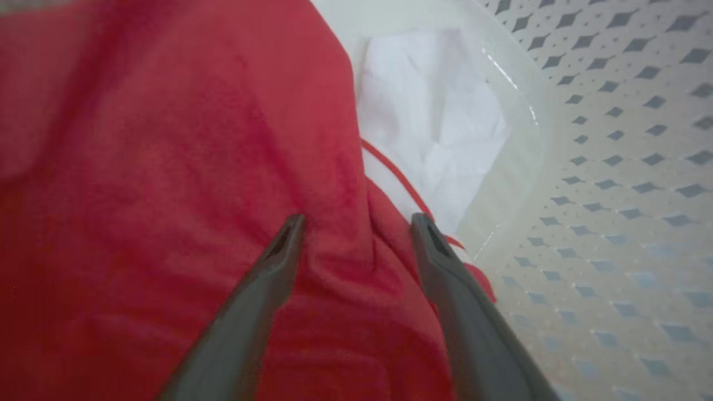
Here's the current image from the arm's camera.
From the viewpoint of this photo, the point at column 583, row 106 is 12.4 cm away.
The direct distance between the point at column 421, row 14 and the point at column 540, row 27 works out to 5.8 cm.
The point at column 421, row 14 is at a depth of 13.8 cm.
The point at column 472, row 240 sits 15.1 cm from the camera.
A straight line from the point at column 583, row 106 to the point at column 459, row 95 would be 5.8 cm long.
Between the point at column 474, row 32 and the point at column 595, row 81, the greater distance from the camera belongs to the point at column 474, row 32.
